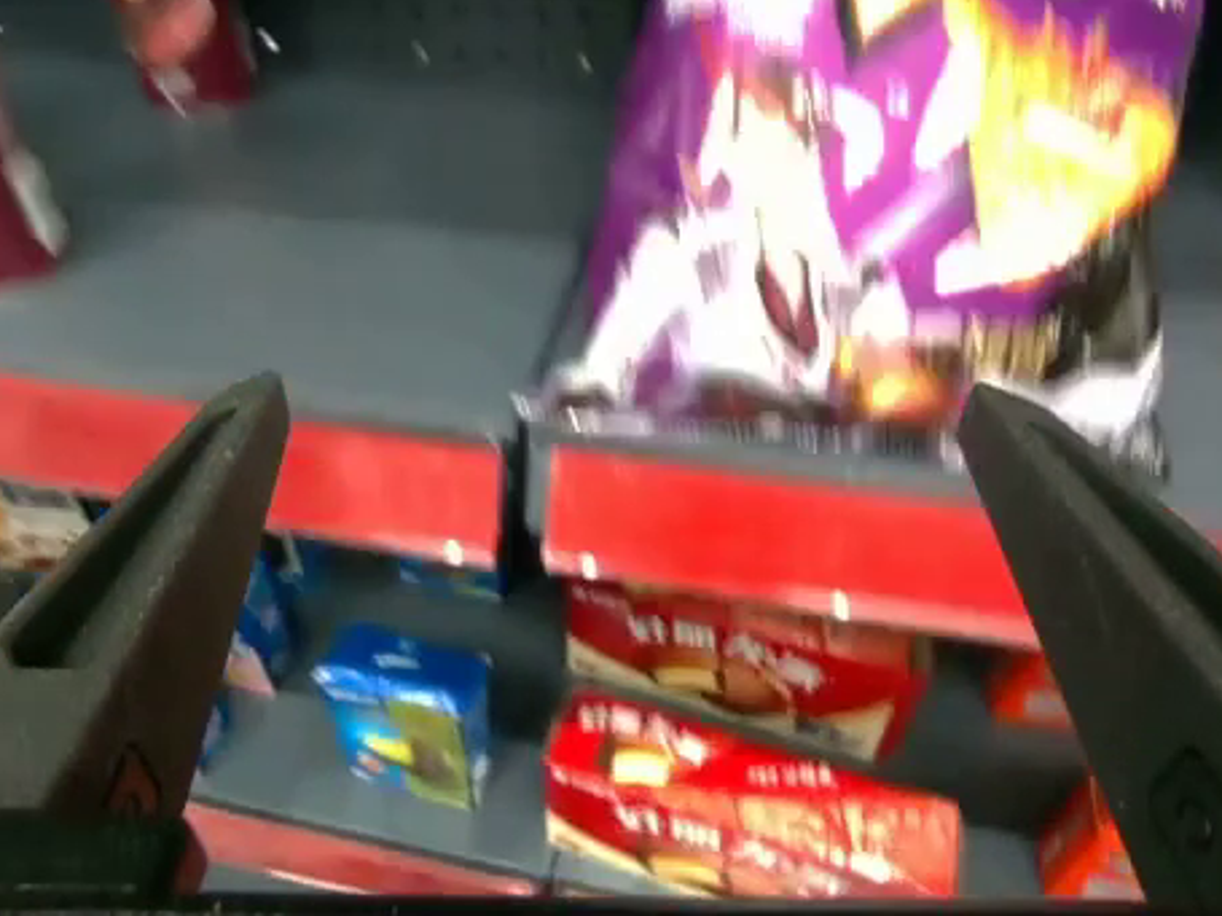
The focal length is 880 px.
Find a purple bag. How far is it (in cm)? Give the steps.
Position in the image: (903, 108)
Endpoints: (610, 164), (1143, 207)
Size in the image = √((1143 - 610)² + (207 - 164)²) = 535 px
Actual size ≈ 14.3 cm
Depth = focal length · actual size / size in the image = 880 · 14.3 / 535 = 23.5 cm
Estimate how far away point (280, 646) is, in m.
0.649
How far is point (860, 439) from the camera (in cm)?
26.1
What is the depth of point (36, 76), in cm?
52.1
